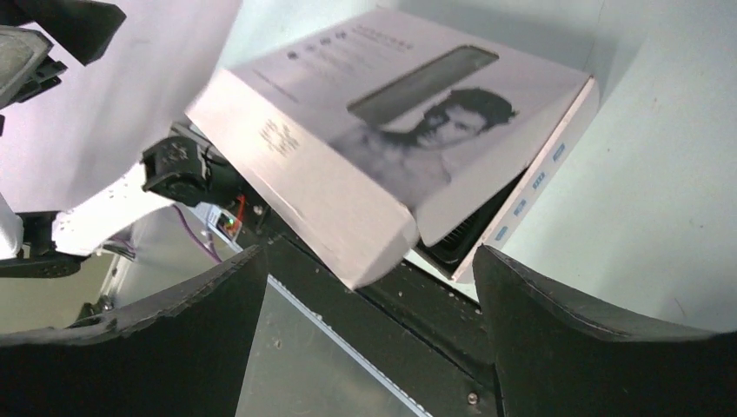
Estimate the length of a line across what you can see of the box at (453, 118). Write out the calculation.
True size ≈ 28.3 cm
Edges: (262, 194), (576, 70)
Size in pixels = √((576 - 262)² + (194 - 70)²) = 338 px
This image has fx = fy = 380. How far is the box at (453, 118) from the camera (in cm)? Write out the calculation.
Depth = focal length × true size / size in pixels = 380 × 28.3 / 338 = 31.8 cm
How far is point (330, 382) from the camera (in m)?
0.459
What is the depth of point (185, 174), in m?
0.509
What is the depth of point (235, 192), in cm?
60.0
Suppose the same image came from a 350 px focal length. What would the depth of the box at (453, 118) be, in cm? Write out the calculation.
Depth = focal length × true size / size in pixels = 350 × 28.3 / 338 = 29.3 cm
